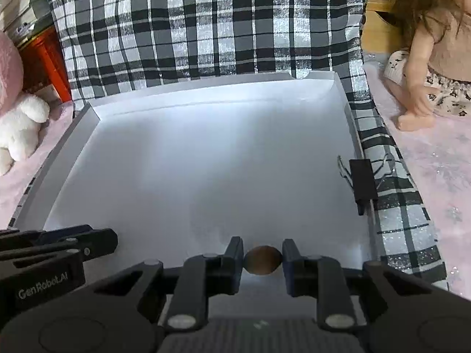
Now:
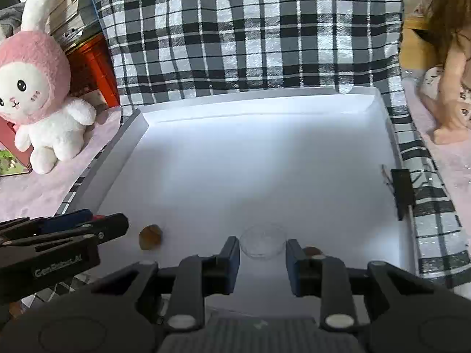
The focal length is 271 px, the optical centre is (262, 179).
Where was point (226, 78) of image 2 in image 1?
[176, 66]
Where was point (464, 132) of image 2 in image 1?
[431, 118]
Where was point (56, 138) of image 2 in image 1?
[11, 138]
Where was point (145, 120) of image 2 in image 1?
[96, 114]
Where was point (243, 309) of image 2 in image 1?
hidden
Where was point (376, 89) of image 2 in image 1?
[335, 74]
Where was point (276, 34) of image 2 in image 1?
[229, 18]
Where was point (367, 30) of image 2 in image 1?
[327, 12]
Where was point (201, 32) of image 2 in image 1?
[150, 19]
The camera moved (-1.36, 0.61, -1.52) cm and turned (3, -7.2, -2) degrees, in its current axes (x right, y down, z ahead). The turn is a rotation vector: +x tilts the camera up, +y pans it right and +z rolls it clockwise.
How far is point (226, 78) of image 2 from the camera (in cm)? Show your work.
Same point in image 1: (176, 66)
Lens distortion: too large to triangulate
Estimated depth ~ 31.6 cm
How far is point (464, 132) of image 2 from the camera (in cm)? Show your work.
Same point in image 1: (431, 118)
Lens distortion: too large to triangulate
Estimated depth ~ 22.5 cm
